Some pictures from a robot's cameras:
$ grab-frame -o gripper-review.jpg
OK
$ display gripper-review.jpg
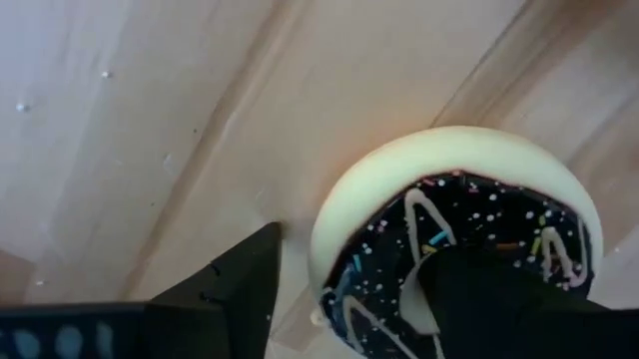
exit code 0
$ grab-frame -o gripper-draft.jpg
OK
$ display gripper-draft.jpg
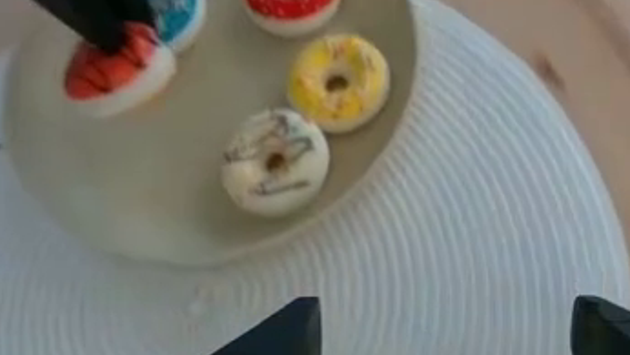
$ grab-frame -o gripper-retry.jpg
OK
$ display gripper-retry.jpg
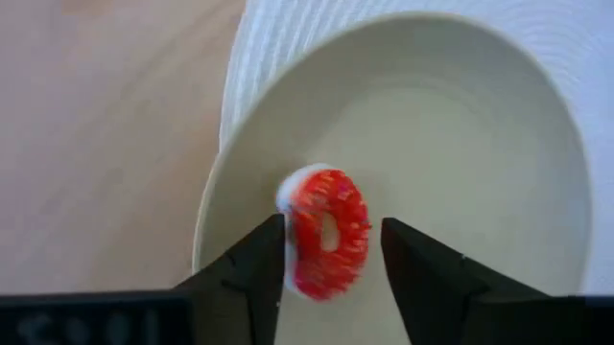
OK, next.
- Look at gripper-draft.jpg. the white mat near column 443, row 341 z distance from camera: 0.241 m.
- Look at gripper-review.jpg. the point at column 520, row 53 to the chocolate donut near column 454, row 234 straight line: 0.055 m.
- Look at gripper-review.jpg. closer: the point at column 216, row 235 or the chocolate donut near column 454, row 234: The chocolate donut near column 454, row 234.
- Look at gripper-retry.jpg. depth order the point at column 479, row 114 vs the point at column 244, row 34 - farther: The point at column 479, row 114.
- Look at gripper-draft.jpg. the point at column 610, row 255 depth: 0.241 m.
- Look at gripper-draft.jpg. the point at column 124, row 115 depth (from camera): 0.316 m.
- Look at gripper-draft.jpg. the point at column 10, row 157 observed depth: 0.293 m.
